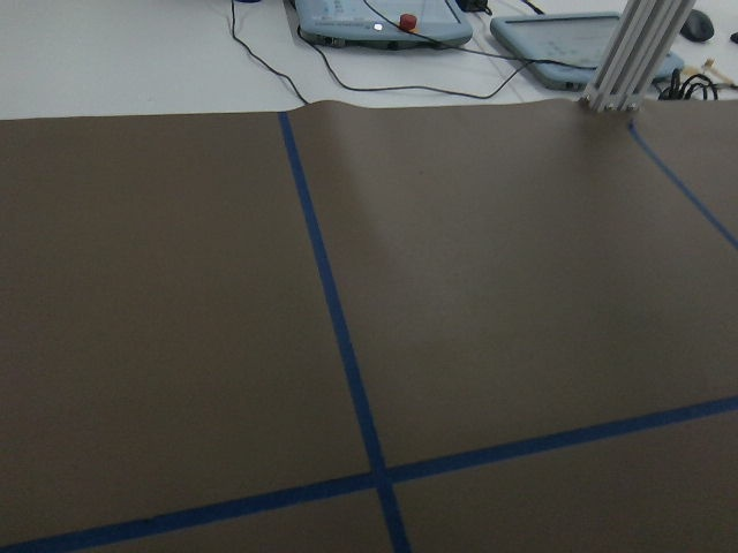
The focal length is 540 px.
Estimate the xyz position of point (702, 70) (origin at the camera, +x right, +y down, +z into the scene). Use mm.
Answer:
(628, -394, 1006)

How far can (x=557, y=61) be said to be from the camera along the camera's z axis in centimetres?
89.0

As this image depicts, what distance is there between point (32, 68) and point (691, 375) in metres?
0.864

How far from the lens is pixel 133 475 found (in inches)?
12.20

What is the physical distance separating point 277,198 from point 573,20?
0.822 m

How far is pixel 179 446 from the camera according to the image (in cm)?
32.4

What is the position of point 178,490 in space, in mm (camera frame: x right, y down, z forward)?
(-110, 121, 308)

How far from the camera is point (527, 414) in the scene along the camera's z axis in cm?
36.7

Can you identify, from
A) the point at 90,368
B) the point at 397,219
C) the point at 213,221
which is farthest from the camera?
the point at 397,219

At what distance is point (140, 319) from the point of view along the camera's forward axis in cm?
37.8

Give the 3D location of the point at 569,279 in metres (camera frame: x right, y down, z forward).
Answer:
(0.170, 0.000, 0.456)

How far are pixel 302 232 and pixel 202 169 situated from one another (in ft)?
0.389

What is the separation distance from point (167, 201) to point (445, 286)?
0.246 m

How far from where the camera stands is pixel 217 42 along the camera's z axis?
0.847m

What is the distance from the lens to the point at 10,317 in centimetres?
36.7

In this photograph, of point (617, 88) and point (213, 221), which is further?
point (617, 88)

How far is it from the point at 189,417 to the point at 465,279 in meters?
0.235

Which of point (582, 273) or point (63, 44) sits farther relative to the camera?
point (63, 44)

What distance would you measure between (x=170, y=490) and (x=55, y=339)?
0.137 metres

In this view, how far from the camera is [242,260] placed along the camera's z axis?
425 millimetres

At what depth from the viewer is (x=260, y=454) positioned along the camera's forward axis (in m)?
0.327

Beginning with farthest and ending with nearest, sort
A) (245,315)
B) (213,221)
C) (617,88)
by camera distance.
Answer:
(617,88) → (213,221) → (245,315)

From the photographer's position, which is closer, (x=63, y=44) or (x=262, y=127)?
(x=262, y=127)
